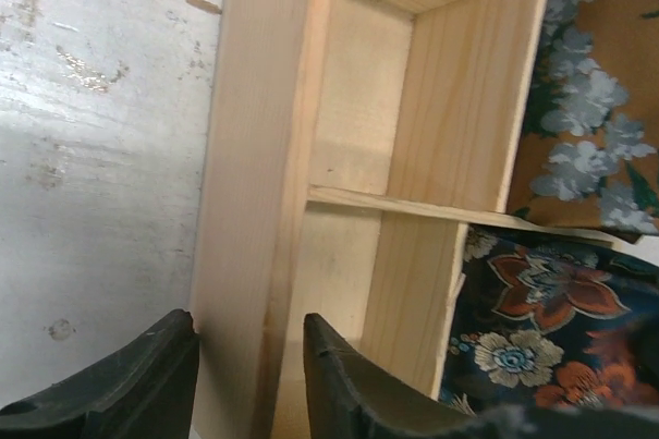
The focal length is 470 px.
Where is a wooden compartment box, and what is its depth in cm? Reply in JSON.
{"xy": [369, 89], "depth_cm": 17.7}
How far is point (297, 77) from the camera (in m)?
0.107
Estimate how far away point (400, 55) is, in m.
0.180
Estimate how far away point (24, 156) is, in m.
0.131
